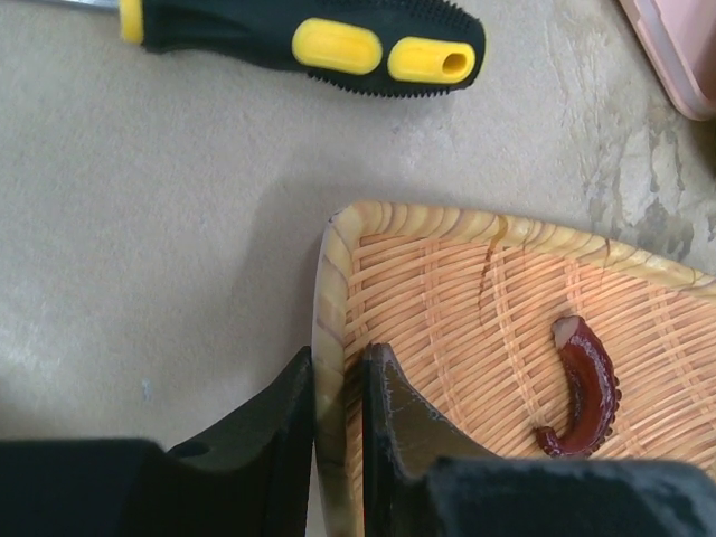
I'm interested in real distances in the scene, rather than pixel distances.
The distance of point [429, 49] from point [405, 293] is about 7.5 cm.
The distance of point [370, 411] from point [233, 265] is about 7.4 cm.
The distance of point [630, 344] from point [74, 374] is about 21.0 cm.
Point [370, 411] appears at a camera distance of 9.9 cm.
Point [74, 374] sits 14.0 cm from the camera.
Of point [651, 311] and point [405, 293], the more distant from the viewpoint is point [651, 311].
